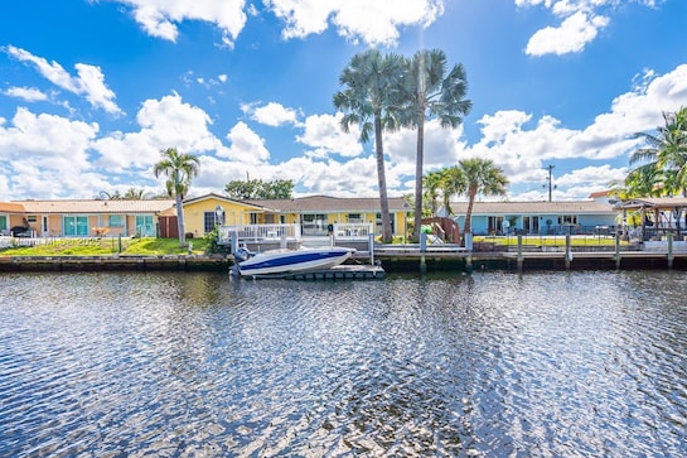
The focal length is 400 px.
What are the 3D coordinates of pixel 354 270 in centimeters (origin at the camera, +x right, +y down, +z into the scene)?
(62, 231, 2187)

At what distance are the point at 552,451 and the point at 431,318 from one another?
769cm

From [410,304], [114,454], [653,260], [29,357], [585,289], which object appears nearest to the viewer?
[114,454]

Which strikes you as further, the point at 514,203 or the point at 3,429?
the point at 514,203

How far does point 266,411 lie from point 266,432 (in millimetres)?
666

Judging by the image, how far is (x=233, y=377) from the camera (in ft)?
27.5

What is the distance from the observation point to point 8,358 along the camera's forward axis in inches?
373

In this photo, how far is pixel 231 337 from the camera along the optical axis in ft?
37.3

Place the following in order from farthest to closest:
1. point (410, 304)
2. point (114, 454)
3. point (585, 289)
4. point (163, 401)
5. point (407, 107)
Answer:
point (407, 107) > point (585, 289) > point (410, 304) > point (163, 401) > point (114, 454)

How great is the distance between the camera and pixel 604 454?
18.4ft

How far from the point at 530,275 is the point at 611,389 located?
16.1m

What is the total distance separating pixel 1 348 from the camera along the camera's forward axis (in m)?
10.3

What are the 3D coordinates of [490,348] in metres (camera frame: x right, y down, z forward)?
(3.78, 3.07, 10.09)

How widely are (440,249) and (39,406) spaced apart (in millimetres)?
21258

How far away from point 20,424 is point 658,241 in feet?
107

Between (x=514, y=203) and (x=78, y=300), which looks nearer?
(x=78, y=300)

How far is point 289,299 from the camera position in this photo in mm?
16794

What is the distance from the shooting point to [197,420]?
21.5 feet

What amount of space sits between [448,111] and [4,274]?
31966mm

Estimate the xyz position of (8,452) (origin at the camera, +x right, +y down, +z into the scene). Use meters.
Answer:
(-4.90, 3.27, 5.70)

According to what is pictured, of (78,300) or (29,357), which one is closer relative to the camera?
(29,357)

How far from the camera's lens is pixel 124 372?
28.4 feet

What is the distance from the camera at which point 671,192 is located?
1355 inches
